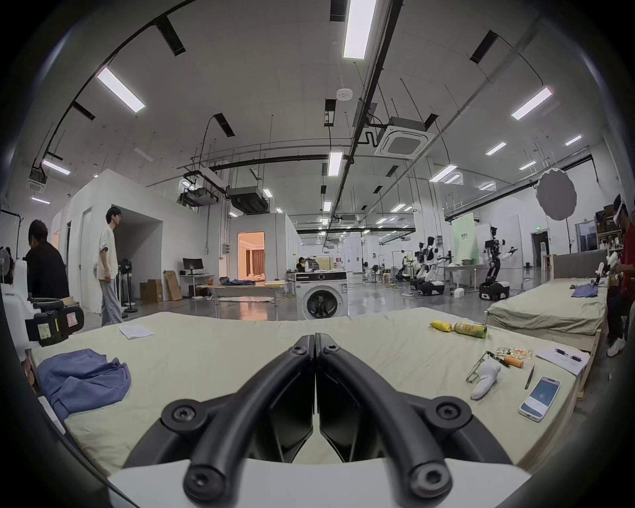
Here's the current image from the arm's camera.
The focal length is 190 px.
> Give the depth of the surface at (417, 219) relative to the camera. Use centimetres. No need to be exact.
684 centimetres
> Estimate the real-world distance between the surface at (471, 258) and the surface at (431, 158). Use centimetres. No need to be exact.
513 centimetres
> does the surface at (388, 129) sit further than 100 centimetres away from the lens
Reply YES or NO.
YES
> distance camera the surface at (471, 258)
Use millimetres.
4055 millimetres
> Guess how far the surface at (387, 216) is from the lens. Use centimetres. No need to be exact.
875 centimetres
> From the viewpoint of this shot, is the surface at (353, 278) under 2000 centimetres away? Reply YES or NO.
YES
